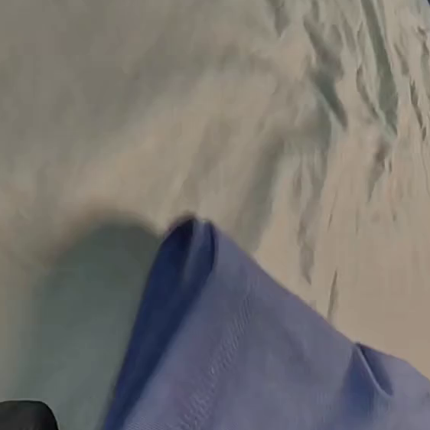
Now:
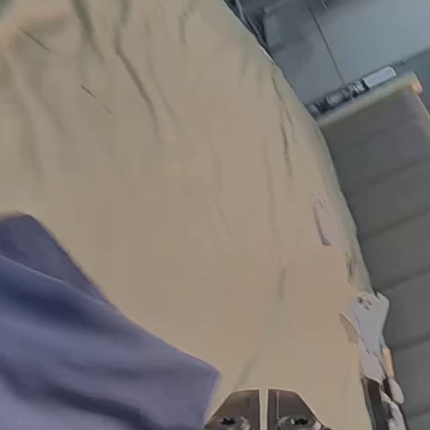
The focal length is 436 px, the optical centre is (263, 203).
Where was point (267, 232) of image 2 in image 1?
out of view
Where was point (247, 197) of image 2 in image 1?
out of view
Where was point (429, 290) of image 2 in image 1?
out of view
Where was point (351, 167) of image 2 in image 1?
out of view
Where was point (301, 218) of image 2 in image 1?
out of view
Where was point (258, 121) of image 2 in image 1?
out of view
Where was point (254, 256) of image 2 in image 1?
out of view
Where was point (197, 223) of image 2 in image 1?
out of view
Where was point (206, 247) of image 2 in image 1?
out of view
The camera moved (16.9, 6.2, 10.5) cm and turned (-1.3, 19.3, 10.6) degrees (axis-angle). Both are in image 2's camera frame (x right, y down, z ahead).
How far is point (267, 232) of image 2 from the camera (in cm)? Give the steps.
Same point in image 1: out of view, so can't triangulate
Estimated depth: about 62.7 cm
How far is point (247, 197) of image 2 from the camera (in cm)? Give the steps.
Same point in image 1: out of view, so can't triangulate
Estimated depth: about 61.1 cm
